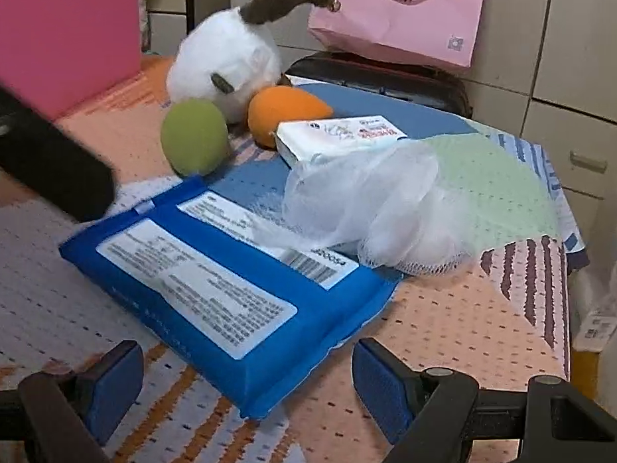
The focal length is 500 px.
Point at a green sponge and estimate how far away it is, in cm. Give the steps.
Position in the image: (195, 138)
Edge pixels: (161, 147), (227, 129)
Span in the image = √((227 - 161)² + (147 - 129)²) = 68 px
True span ≈ 4.0 cm
Distance = focal length × true span / span in the image = 500 × 4.0 / 68 = 29.4 cm
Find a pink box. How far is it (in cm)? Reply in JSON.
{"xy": [42, 38], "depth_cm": 31.2}
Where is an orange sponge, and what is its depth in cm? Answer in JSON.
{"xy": [284, 111], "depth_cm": 29.5}
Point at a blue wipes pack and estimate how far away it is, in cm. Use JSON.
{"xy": [228, 277], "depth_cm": 18.3}
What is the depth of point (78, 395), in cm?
9.4
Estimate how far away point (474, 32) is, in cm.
74.6
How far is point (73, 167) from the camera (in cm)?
12.9
